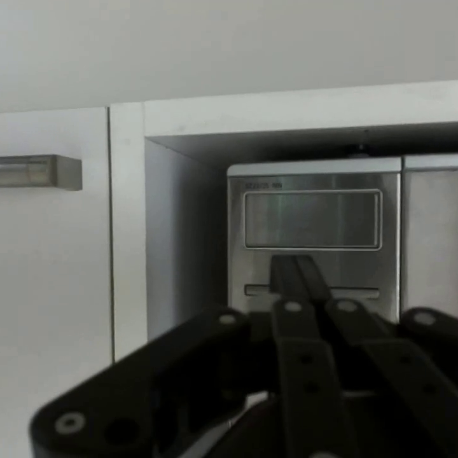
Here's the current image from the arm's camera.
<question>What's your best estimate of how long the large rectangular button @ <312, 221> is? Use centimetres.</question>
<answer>6.9 centimetres</answer>
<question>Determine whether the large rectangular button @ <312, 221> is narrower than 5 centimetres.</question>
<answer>yes</answer>
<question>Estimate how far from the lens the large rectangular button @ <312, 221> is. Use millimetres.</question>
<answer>240 millimetres</answer>
